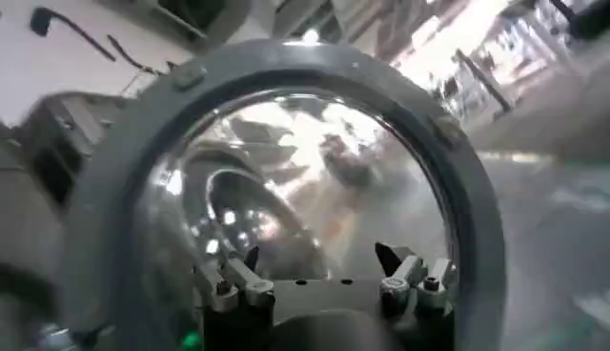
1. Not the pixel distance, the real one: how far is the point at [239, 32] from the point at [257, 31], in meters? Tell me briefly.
approx 0.56 m
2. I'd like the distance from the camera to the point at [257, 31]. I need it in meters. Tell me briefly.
It's about 5.36 m away.
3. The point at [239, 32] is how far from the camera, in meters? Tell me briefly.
Roughly 4.90 m from the viewpoint.
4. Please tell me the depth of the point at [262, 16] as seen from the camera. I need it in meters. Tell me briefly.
5.23 m.
